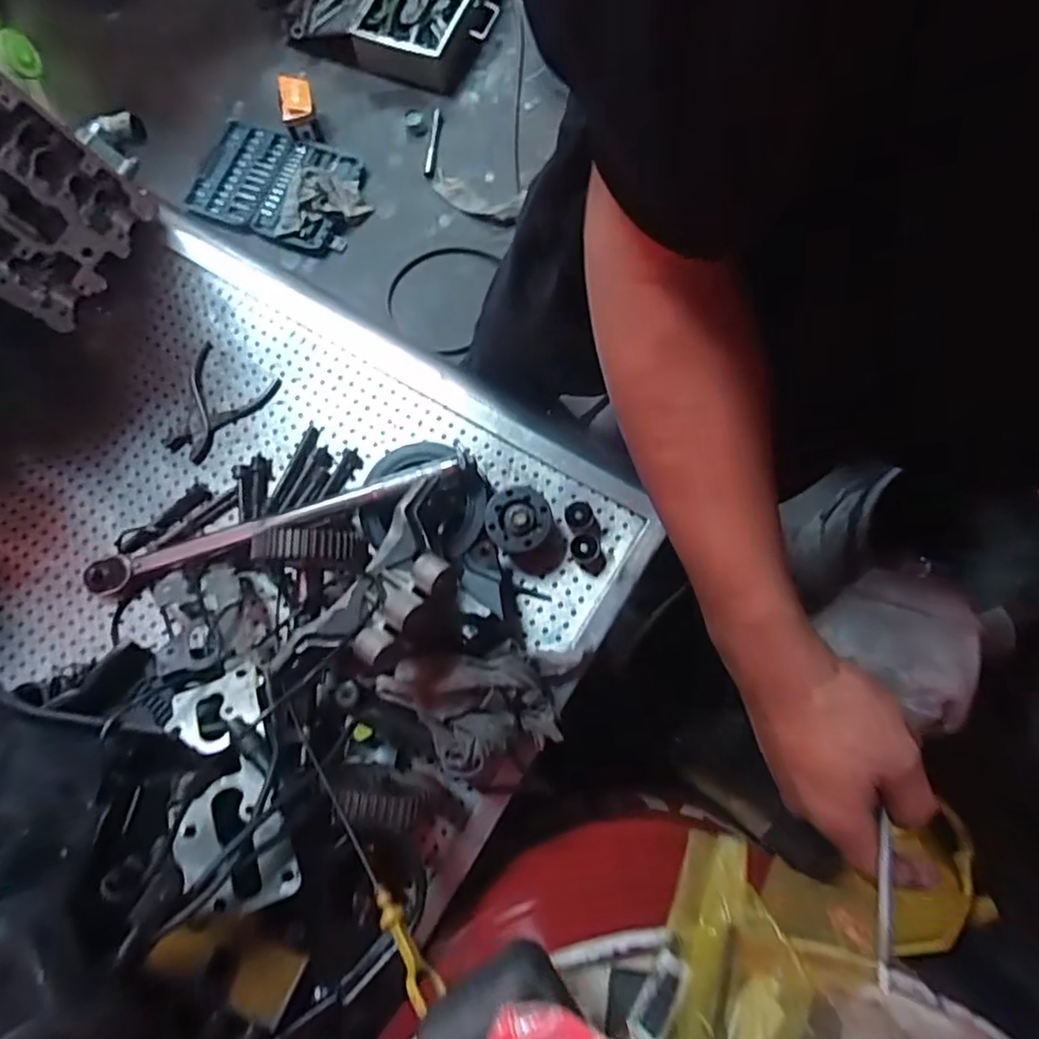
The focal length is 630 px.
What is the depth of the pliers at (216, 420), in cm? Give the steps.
Opposite edges: (166, 448), (280, 379)
Actual span across the view ≈ 16.3 cm
Span in pixels = √((280 − 166)² + (448 − 379)²) = 133 px
Distance from the camera = focal length × actual span ÷ span in pixels = 630 × 16.3 ÷ 133 = 77.2 cm
